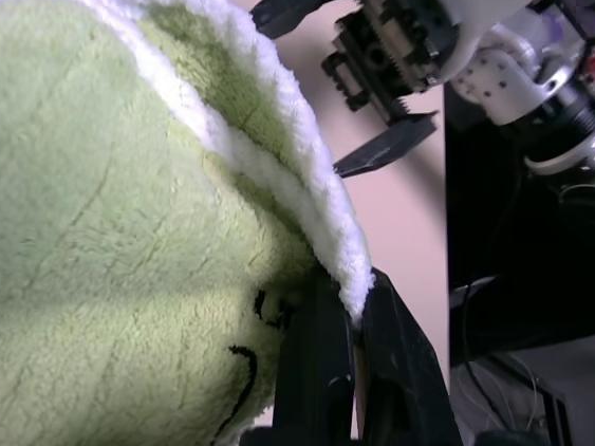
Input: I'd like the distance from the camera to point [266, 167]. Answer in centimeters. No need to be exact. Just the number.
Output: 11
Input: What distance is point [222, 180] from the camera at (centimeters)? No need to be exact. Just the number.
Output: 11
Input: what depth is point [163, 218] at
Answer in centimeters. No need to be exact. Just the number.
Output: 10
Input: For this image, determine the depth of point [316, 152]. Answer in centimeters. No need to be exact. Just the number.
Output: 10
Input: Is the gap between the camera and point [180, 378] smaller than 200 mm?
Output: yes
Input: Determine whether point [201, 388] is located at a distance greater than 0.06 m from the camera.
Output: yes
